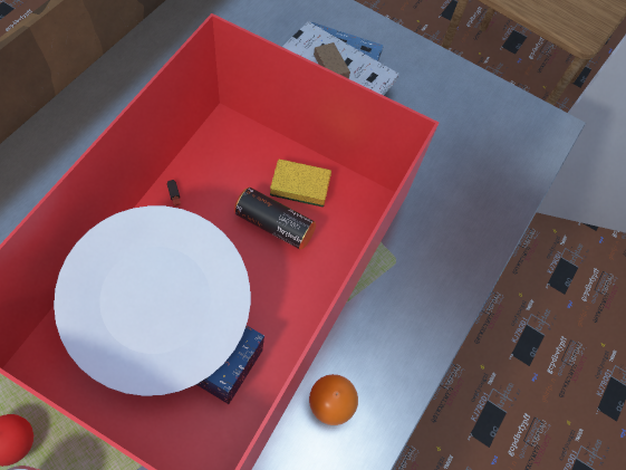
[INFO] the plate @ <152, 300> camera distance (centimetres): 85.9
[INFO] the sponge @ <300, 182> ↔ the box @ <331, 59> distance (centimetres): 26.6
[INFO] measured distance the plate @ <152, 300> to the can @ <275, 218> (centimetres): 24.2
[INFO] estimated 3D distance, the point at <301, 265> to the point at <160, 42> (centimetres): 55.9
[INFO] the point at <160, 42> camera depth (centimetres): 119.8
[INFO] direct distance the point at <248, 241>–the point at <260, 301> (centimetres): 11.0
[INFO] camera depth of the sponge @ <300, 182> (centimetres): 104.4
